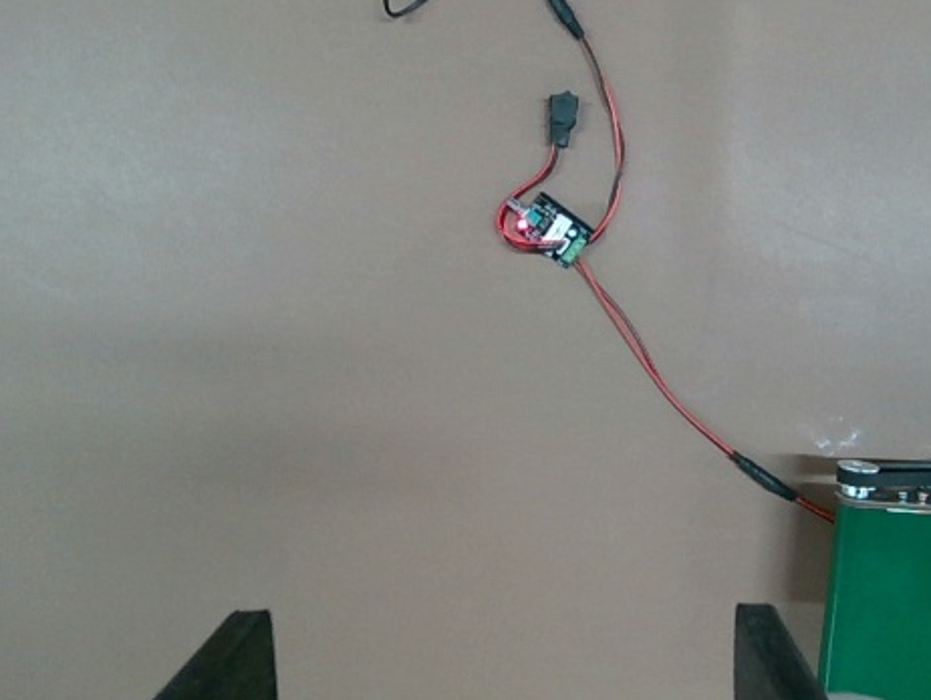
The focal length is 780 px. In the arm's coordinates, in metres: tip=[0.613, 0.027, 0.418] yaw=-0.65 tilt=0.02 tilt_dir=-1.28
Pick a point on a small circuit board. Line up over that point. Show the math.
Small circuit board: pixel (549, 224)
Where the gripper would land: (536, 356)
Offset right in the image: about 0.013 m
Offset up in the image: about 0.097 m
Image right, in the arm's axes = (cos(yaw), sin(yaw)) = (cos(-0.65), sin(-0.65)) = (0.796, -0.605)
Image up, in the arm's axes = (-sin(yaw), cos(yaw)) = (0.605, 0.796)
Move = offset right * image right + offset up * image up = 0.013 * (0.796, -0.605) + 0.097 * (0.605, 0.796) = (0.069, 0.069) m
Goal = tip + move = (0.613, 0.027) + (0.069, 0.069) = (0.682, 0.096) m
Length of the move = sqrt(0.069^2 + 0.069^2) = 0.098 m
Lined up before the move (within 0.02 m)? 0.098 >= 0.02, so no
